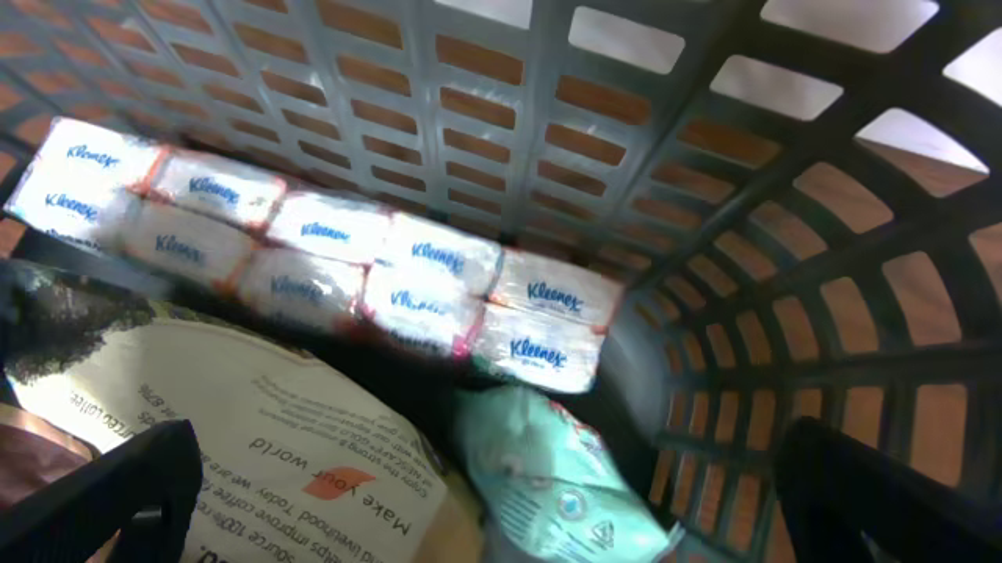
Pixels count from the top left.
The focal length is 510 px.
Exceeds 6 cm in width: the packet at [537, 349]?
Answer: nope
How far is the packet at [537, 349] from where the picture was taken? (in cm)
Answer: 21.3 cm
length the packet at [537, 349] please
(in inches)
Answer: 2.0 in
